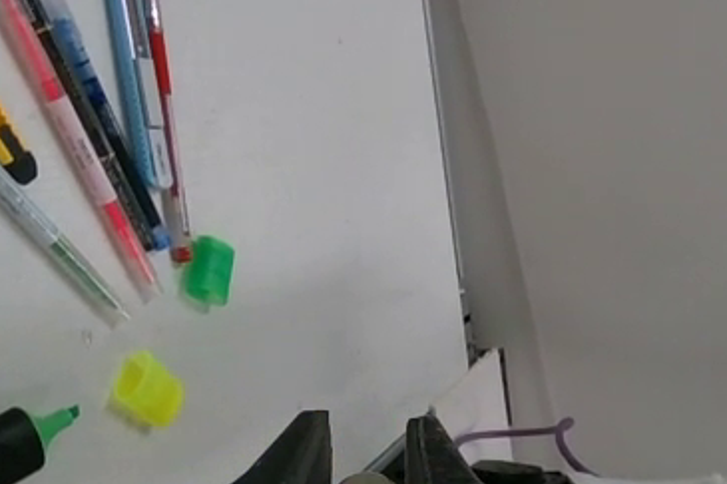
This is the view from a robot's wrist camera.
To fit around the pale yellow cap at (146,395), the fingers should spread 1.4 in.
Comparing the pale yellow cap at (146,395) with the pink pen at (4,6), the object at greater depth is the pale yellow cap.
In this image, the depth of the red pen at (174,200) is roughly 15.5 in.
